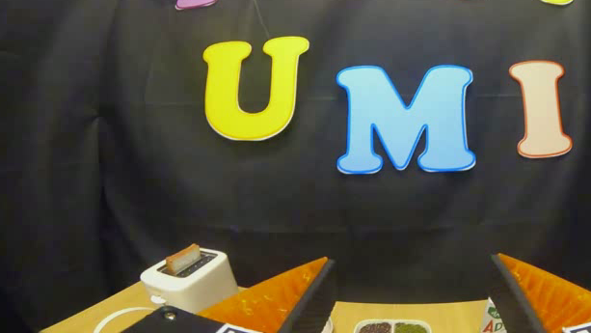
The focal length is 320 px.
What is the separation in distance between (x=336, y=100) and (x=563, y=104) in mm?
604

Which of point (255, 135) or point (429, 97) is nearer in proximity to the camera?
point (429, 97)

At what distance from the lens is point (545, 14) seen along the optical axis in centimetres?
56.8

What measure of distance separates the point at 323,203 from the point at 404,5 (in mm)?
618

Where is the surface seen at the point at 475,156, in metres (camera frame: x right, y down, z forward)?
(0.430, -0.022, 0.671)

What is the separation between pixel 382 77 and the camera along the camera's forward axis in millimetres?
713

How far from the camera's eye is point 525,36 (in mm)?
596

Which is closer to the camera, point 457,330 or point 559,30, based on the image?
point 457,330

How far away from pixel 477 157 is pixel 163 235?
0.94m

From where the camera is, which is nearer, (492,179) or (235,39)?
(492,179)

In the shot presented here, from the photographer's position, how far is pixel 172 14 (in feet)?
2.81

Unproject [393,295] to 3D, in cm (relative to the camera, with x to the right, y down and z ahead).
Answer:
(23.2, 40.7, 76.4)

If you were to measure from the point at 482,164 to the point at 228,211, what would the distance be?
2.217ft

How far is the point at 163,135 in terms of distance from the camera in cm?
87.6

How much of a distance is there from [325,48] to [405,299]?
78.5 cm

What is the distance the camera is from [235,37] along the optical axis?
0.81 metres

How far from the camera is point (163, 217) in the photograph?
2.986ft

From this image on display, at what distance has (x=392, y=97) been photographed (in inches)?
28.01

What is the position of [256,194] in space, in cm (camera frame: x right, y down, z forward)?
(-10.4, 8.3, 82.4)

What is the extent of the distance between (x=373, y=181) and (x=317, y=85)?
30.3 cm

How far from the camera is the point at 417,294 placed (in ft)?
2.45
